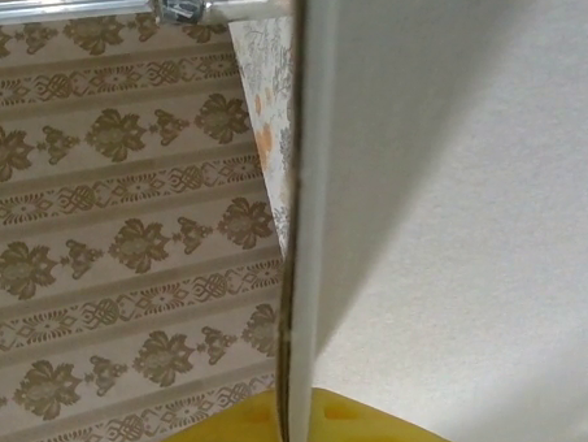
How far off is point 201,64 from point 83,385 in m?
0.428

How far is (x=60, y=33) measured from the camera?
0.628 m

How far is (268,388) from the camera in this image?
25.42 inches

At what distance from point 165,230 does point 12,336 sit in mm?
211

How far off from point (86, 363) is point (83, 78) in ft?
1.142

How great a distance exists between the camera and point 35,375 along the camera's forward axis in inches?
22.71

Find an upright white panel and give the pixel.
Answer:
[493,170]

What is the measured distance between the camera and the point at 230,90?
679 mm

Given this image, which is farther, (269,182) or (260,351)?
(260,351)

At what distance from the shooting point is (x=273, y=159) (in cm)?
54.1

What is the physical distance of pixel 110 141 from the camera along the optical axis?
2.067 ft

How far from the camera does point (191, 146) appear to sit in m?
0.657

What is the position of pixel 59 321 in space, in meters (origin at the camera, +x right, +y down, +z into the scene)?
(-0.276, 0.118, 0.590)

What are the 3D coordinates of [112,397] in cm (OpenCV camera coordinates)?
(-21.6, 20.8, 59.6)

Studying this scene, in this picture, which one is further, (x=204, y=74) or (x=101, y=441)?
(x=204, y=74)

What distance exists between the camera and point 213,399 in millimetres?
626

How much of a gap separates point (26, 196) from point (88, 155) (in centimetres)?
8.7
